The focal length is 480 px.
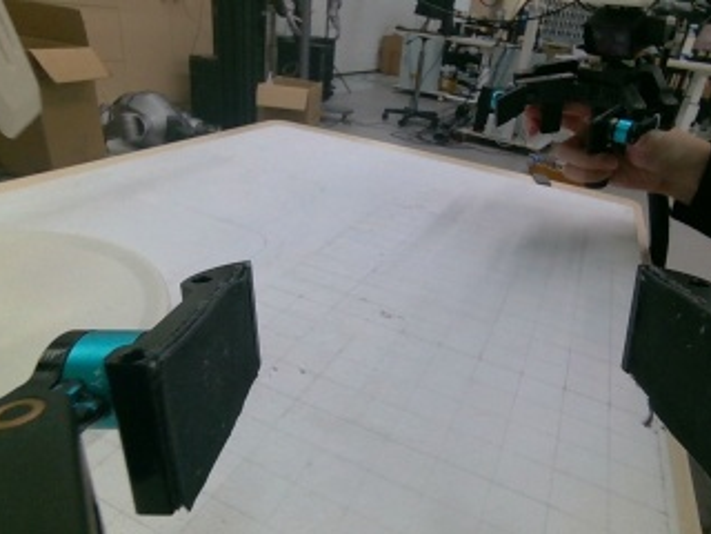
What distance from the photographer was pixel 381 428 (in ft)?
0.712

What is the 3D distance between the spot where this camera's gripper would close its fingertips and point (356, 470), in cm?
11.6

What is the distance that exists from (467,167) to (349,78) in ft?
16.341

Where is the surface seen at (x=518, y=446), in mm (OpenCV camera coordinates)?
(74, 81, 214)

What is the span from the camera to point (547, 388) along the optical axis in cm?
25.1

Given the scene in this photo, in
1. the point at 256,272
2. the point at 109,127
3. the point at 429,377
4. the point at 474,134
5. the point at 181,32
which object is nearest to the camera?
the point at 429,377

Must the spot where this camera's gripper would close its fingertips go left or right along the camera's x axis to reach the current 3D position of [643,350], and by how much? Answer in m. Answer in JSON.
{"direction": "right", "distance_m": 0.039}

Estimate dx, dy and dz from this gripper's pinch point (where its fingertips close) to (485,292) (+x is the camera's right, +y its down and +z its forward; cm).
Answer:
(7.4, 1.2, 22.5)

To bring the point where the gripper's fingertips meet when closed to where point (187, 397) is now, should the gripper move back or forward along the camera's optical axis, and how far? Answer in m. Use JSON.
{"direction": "back", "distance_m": 0.040}

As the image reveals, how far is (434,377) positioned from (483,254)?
0.171 m

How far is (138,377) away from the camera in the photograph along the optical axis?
0.063m

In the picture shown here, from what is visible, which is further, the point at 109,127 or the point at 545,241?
the point at 109,127

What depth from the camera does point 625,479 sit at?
20.0 centimetres

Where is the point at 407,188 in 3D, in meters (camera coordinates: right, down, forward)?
(0.058, -0.087, 0.529)

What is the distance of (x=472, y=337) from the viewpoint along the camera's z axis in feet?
0.940

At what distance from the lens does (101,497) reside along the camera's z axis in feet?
0.590

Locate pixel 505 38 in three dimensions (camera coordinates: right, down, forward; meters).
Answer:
(1.160, -1.760, 3.616)

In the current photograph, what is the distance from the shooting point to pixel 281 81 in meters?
2.861

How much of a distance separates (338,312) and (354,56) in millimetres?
5289

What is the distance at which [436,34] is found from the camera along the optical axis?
391.5 centimetres

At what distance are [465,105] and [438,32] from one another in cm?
70.2

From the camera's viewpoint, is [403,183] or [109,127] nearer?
[403,183]

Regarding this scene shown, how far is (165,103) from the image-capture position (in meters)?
2.471

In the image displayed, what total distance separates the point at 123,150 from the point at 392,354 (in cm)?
247.4

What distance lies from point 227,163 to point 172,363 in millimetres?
504

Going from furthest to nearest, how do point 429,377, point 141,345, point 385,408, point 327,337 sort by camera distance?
point 327,337
point 429,377
point 385,408
point 141,345

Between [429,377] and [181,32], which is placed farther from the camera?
[181,32]
